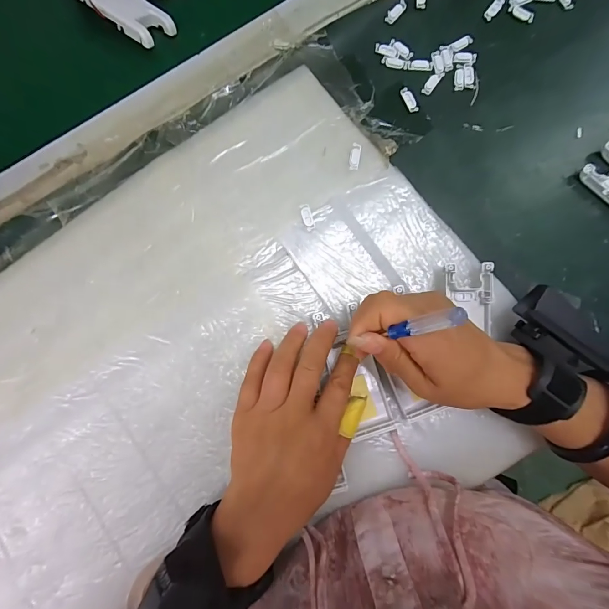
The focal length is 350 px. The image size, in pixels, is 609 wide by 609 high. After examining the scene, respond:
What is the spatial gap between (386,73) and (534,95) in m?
0.138

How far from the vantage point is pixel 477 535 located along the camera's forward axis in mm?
221

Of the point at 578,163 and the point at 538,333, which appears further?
the point at 578,163

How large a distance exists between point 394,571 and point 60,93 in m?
1.056

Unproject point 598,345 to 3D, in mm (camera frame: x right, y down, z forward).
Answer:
(250, 35, 301)

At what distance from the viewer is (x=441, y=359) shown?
0.224 m

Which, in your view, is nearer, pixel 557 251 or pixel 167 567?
pixel 167 567

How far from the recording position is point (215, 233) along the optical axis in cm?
30.2

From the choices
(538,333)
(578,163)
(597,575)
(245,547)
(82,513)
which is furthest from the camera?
(578,163)

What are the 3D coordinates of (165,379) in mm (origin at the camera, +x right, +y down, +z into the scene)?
(-119, 64, 303)

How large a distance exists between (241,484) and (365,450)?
10.5 centimetres

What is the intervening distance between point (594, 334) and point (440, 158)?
0.664 feet

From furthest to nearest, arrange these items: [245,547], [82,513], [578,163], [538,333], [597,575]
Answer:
[578,163], [82,513], [538,333], [245,547], [597,575]

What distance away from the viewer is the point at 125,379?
0.993 feet

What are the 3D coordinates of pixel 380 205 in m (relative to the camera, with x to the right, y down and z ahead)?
(0.065, -0.085, 0.304)

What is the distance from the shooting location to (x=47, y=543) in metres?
0.286

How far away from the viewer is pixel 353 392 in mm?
288

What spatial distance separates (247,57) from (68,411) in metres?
0.346

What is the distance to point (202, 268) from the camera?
30.4cm

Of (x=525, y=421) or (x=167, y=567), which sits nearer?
(x=167, y=567)

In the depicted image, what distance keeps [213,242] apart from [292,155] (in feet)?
0.341

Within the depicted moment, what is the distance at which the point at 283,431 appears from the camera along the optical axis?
24.6 centimetres

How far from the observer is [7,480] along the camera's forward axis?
11.48 inches
